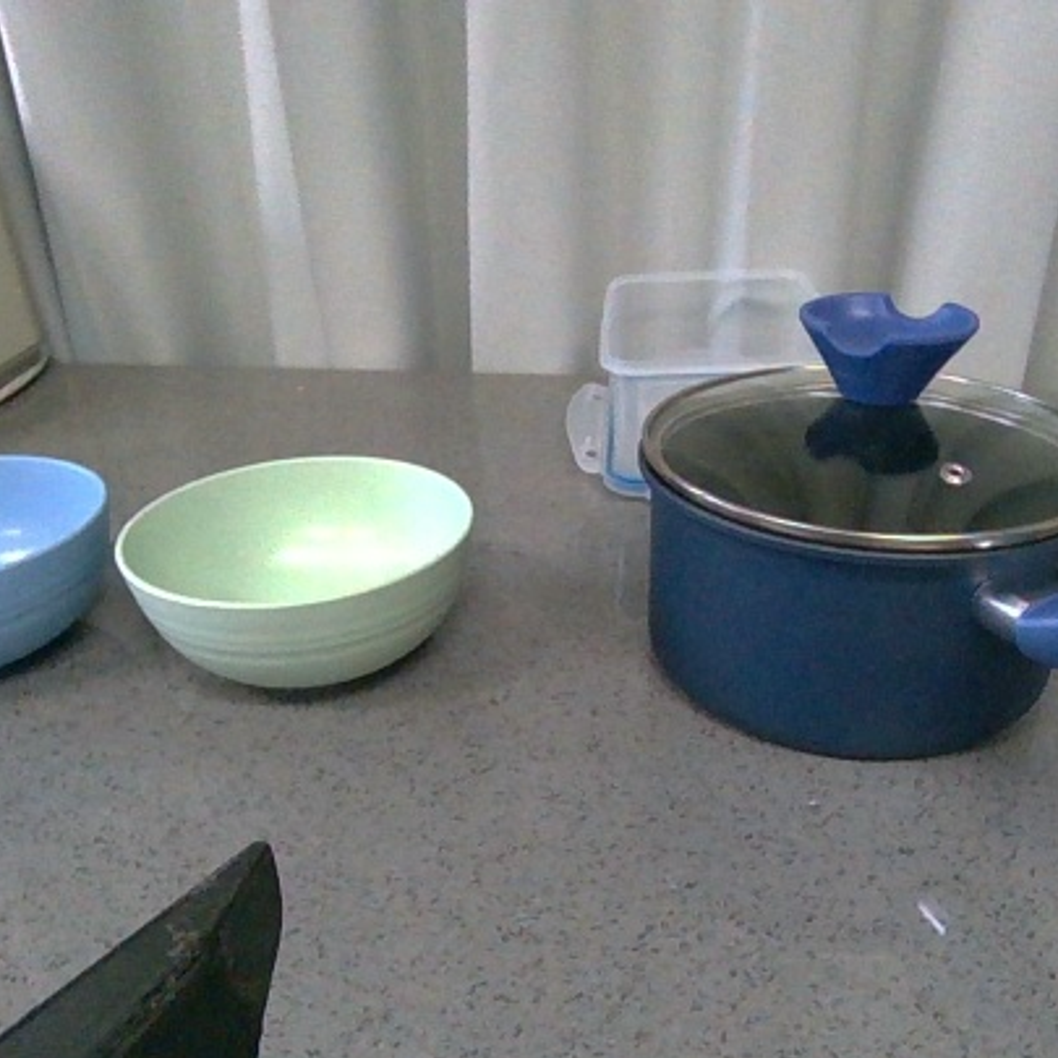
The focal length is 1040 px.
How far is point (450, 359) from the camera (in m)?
0.776
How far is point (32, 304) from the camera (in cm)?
73.8
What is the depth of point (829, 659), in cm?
33.8
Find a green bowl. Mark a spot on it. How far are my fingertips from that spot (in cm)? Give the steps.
Where the fingertips would meet: at (686, 873), depth ≈ 10.0 cm
Green bowl: at (299, 573), depth ≈ 45.1 cm
Ahead = object depth − fingertip depth = 45.1 − 10.0 = 35.1 cm
Right of the fingertips ≈ -14.0 cm
Down from the fingertips ≈ -5.1 cm
Distance = √(ahead² + right² + down²) = √(35.1² + (-14.0)² + (-5.1)²) = 38.1 cm
